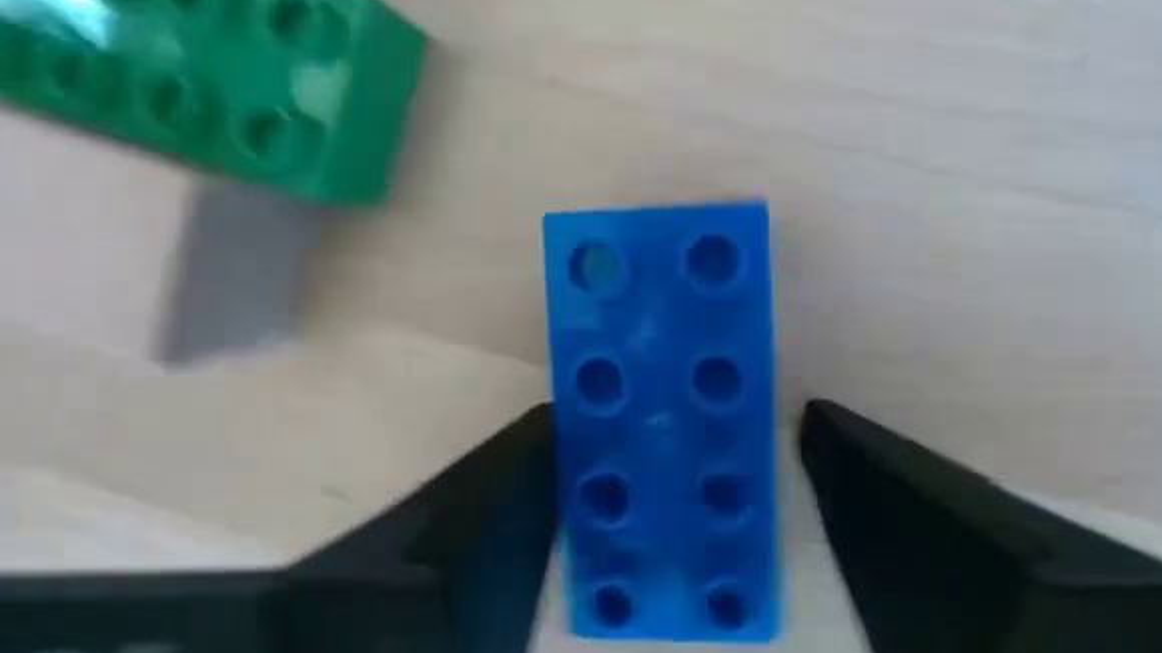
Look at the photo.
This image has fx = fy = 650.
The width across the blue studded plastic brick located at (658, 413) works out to 31 mm.
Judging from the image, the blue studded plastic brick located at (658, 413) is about 63 mm long.
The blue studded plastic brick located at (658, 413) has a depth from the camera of 93 mm.
